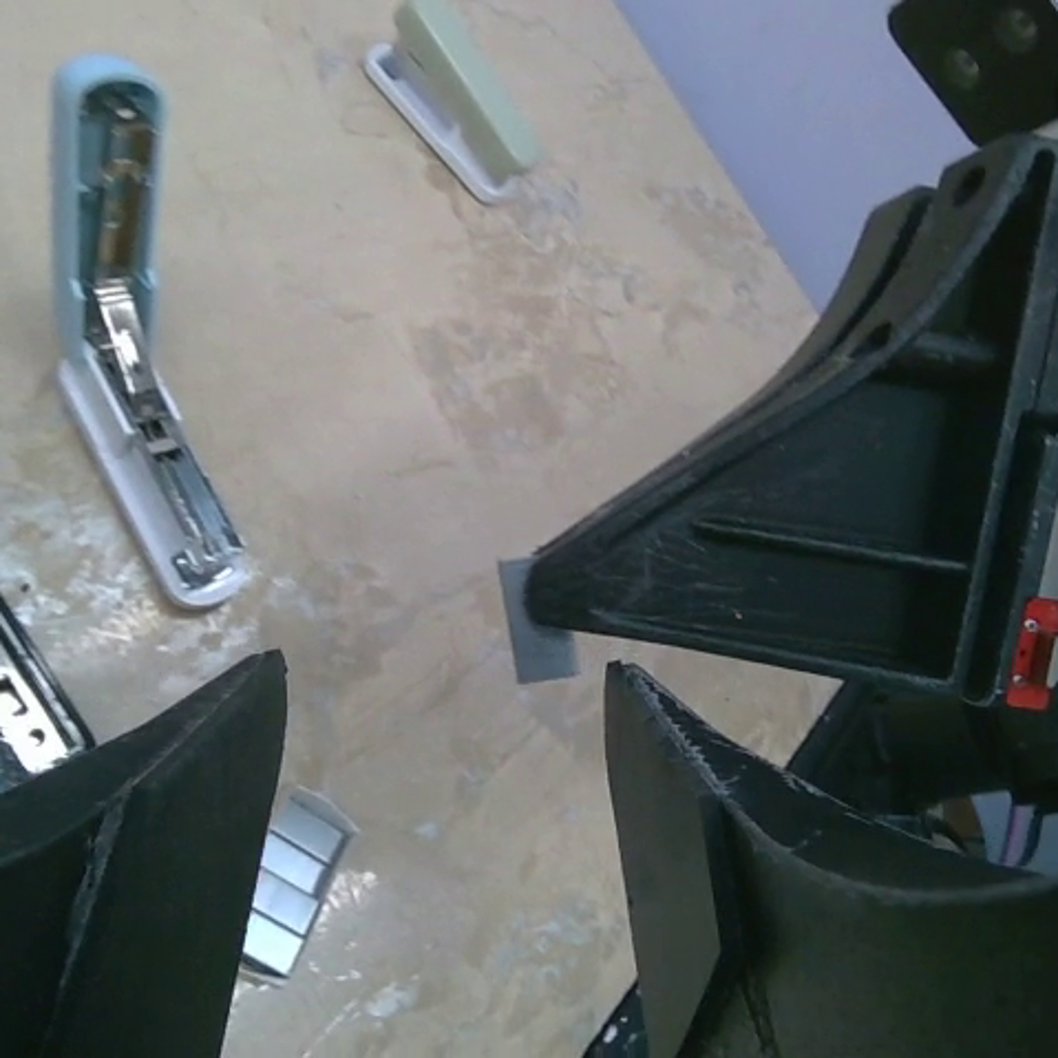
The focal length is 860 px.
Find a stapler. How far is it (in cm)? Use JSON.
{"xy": [107, 138], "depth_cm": 24.5}
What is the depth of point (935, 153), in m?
0.615
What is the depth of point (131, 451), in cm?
30.1
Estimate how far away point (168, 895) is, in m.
0.090
